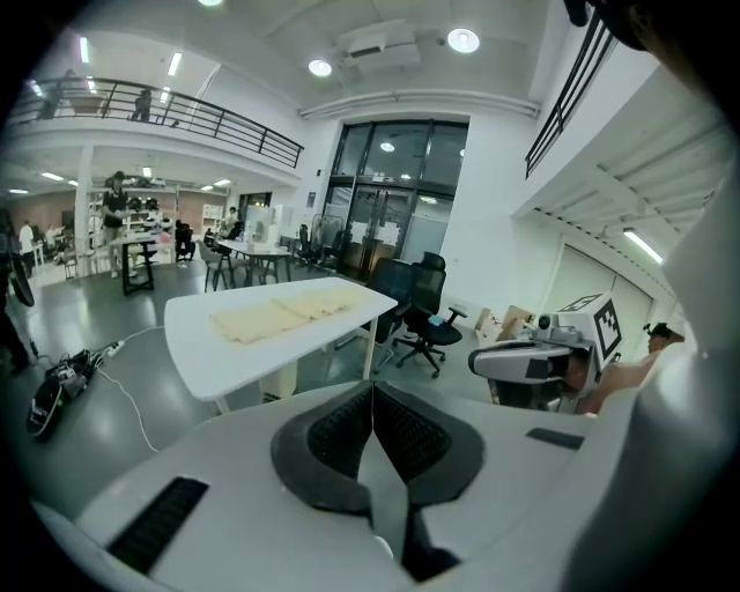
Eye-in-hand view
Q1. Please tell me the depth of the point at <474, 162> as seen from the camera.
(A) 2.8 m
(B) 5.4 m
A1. A

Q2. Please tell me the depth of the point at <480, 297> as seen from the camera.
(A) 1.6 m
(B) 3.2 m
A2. B

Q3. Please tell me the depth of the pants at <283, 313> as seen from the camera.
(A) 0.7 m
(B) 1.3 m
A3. A

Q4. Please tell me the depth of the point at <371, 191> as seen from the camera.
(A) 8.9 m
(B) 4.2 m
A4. B

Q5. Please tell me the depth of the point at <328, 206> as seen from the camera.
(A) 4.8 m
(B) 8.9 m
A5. A

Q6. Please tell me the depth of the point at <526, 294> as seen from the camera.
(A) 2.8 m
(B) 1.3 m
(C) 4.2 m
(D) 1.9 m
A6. A

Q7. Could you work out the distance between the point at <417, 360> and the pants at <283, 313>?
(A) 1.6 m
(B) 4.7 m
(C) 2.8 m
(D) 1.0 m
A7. A

